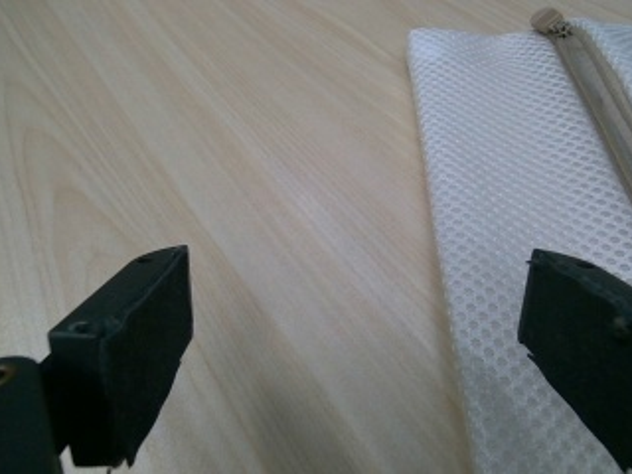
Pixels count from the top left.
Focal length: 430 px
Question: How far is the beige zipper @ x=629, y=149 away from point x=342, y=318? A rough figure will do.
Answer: ~12 centimetres

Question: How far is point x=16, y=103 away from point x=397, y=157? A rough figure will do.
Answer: ~17 centimetres

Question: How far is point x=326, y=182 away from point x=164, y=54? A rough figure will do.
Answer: ~12 centimetres

